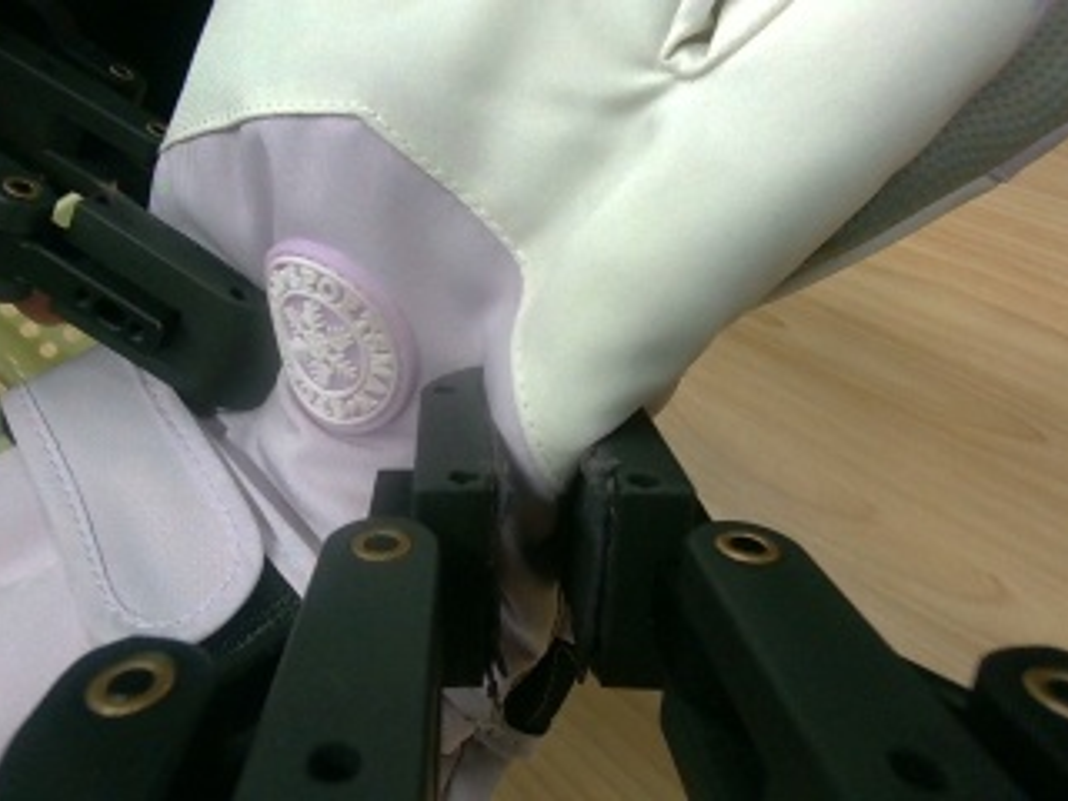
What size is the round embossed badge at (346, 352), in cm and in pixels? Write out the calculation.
Physical span ≈ 2.7 cm
Endpoints: (322, 248), (364, 427)
Span in the image = √((364 - 322)² + (427 - 248)²) = 184 px
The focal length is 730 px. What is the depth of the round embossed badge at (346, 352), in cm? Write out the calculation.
Depth = focal length × physical span / span in the image = 730 × 2.7 / 184 = 10.7 cm
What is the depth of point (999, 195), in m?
0.327
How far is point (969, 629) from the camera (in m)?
0.219
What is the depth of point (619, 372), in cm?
8.7
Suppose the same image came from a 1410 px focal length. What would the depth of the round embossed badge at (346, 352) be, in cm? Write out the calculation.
Depth = focal length × physical span / span in the image = 1410 × 2.7 / 184 = 20.7 cm
